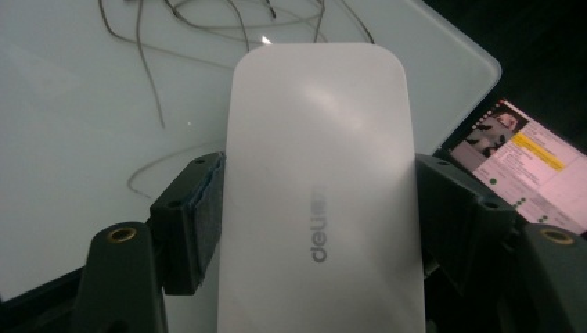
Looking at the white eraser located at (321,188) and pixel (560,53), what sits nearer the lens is the white eraser located at (321,188).
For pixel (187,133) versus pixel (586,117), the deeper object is pixel (586,117).
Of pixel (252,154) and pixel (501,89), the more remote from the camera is pixel (501,89).
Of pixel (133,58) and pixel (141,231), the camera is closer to pixel (141,231).
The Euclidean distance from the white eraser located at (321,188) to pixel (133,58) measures 0.111 m.
